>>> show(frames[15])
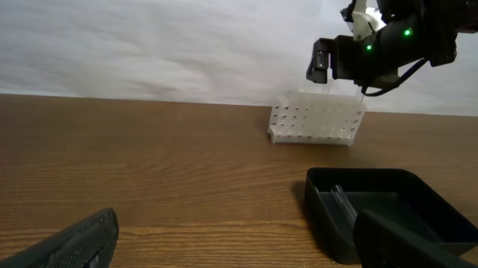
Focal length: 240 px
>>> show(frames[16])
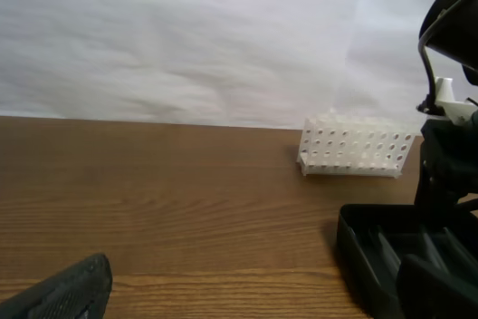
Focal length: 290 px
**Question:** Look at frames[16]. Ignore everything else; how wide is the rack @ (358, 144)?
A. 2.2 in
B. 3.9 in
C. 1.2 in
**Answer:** B

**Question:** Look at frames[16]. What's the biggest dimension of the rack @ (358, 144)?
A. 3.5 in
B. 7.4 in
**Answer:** B

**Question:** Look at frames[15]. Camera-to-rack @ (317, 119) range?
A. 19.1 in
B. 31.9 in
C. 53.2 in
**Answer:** A

